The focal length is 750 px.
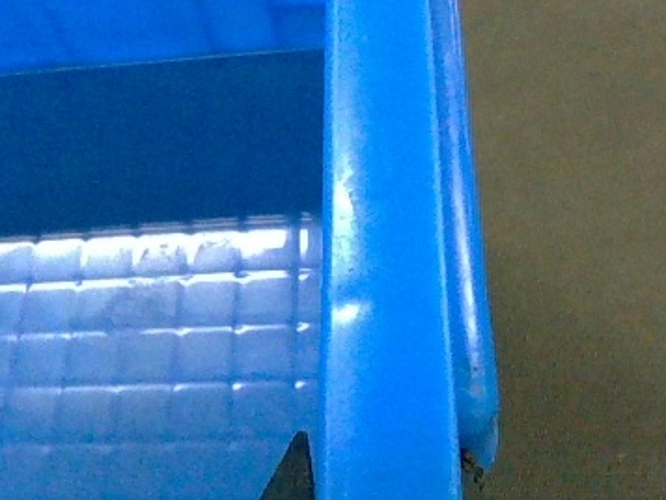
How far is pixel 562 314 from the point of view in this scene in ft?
1.221

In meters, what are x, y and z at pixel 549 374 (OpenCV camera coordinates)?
(0.099, 0.057, 0.348)

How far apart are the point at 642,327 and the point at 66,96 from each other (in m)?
0.284

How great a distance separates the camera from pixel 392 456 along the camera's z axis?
0.078 meters

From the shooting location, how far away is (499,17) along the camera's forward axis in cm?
56.3

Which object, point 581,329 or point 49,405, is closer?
point 49,405

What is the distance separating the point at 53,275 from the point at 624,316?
26.5cm

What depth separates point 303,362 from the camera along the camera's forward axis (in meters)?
0.259

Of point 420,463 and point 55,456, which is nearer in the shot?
point 420,463

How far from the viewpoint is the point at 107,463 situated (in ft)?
0.822

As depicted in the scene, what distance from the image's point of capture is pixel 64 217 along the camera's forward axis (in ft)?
0.980

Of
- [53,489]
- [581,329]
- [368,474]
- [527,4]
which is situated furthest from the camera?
[527,4]

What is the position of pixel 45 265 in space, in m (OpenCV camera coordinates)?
(-0.114, 0.006, 0.290)

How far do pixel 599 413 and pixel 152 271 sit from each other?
203mm

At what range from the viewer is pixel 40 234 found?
29.7 cm

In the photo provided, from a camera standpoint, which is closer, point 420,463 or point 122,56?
point 420,463

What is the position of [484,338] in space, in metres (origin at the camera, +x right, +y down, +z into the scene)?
(0.018, 0.011, 0.091)

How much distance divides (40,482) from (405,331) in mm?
210

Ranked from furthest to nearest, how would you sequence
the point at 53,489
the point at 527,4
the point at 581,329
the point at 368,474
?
the point at 527,4 → the point at 581,329 → the point at 53,489 → the point at 368,474

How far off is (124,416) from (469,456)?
19.8cm

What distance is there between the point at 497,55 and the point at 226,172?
301 mm

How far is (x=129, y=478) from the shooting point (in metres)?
0.247

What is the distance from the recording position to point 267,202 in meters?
0.290
